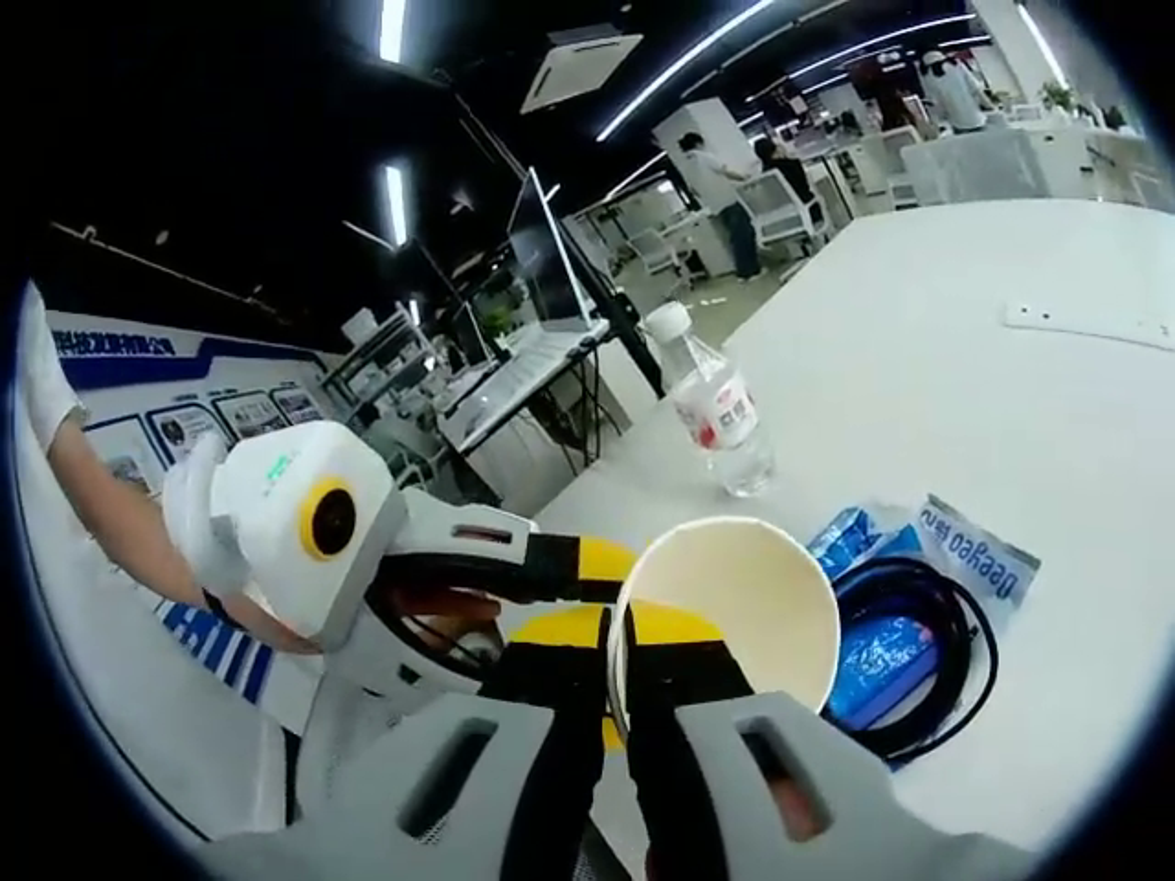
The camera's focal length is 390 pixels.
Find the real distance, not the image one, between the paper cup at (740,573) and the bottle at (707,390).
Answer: Roughly 18.1 centimetres.
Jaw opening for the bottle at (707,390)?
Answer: Roughly 5.5 centimetres.
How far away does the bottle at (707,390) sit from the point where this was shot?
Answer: Roughly 27.3 centimetres.
